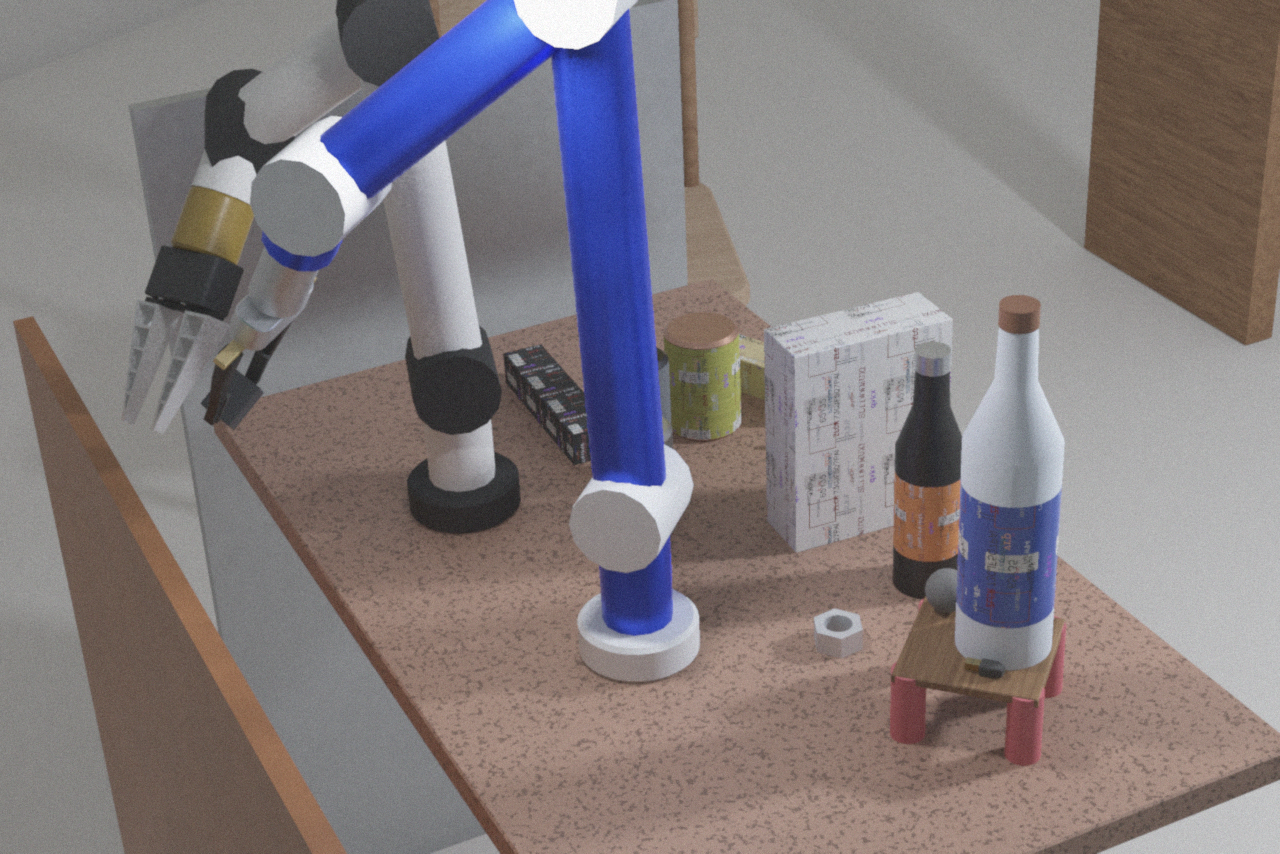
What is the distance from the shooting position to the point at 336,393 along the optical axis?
7.450ft

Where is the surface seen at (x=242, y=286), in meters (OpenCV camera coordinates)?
(-0.419, -0.148, 2.300)

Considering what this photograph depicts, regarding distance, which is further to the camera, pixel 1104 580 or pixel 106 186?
pixel 106 186

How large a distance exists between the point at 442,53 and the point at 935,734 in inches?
25.98

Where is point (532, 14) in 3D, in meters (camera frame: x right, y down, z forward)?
(-0.076, -0.293, 1.547)

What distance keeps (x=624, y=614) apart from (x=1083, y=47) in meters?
3.653

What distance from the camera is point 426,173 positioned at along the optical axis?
186.5 cm

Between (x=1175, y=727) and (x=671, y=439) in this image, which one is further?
(x=671, y=439)

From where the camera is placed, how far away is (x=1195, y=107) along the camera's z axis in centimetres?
378.5

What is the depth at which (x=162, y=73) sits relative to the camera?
206.83 inches

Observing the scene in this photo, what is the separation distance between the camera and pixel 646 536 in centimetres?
174.2

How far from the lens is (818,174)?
4.563 metres

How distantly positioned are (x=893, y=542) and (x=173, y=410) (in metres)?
0.652

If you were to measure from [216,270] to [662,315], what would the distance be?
60.2 cm

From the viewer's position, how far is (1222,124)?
3.731m

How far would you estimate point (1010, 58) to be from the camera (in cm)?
509.8

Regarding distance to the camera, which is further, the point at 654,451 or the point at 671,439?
the point at 671,439
